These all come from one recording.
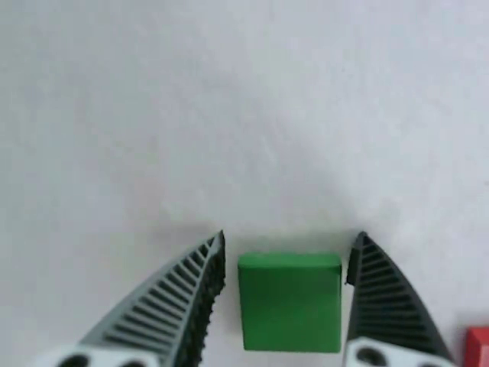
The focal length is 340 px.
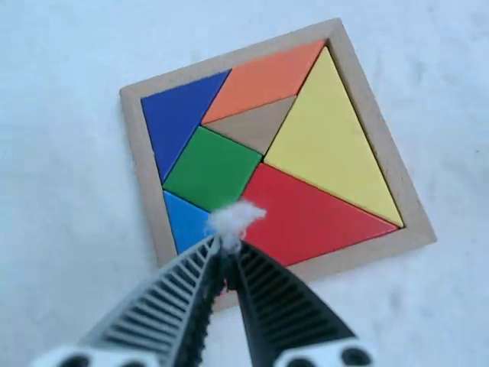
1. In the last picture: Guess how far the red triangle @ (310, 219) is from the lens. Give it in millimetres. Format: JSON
{"result_mm": 156}
